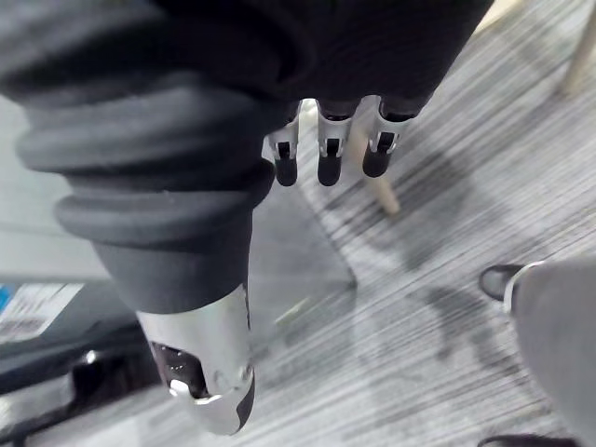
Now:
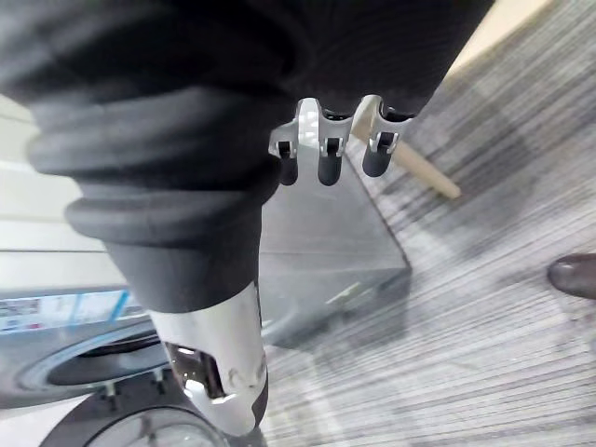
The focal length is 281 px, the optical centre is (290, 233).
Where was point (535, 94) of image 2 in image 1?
[459, 124]
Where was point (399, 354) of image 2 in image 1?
[347, 373]
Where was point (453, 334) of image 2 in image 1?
[400, 347]
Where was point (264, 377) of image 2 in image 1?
on the gripper
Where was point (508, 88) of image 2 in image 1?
[437, 117]
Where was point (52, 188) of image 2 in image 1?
out of view
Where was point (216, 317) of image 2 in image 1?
on the gripper
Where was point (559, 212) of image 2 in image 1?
[484, 225]
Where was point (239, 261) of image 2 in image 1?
on the gripper
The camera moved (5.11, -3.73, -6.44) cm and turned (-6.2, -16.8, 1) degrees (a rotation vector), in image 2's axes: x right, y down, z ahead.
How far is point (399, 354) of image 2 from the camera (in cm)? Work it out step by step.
Same point in image 1: (347, 373)
Lens distortion: small
Without the rotation = (347, 373) rotated by (6.2, 16.8, -1) degrees = (438, 348)
Parallax in x = 438 - 399 = 39 px
Pixels from centre = 438 - 290 = 148 px
Depth = (focal length * move right - pixels from centre * move ahead) / parallax = (281 * 5.11 - 148 * (-6.44)) / 39 = (1435.91 - (-953.12)) / 39 = 2389.03 / 39 = 61.3 cm
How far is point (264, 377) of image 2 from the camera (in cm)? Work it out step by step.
Same point in image 1: it moves with the camera, so can't triangulate
Depth ≈ 9.8 cm
